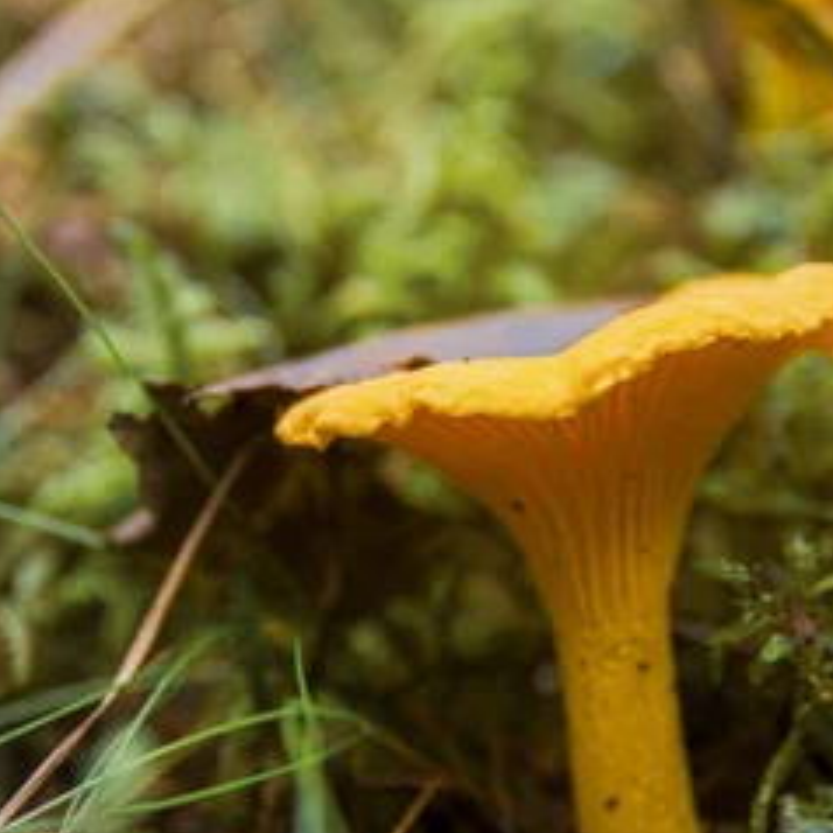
Q1. I need to know: is the point at (155, 204) nearer the camera than the chanterelle mushroom located at (607, 512) is?
A1. no

Q2. If you stretched a string from the point at (656, 827) straight to the chanterelle mushroom located at (607, 512), how long would it be? Tell me briefly.
A2. Going straight from the point at (656, 827) to the chanterelle mushroom located at (607, 512) covers 30 millimeters.

Q3. does the dead pine needle located at (134, 649) sit further than 400 millimeters away from the lens
A3. no

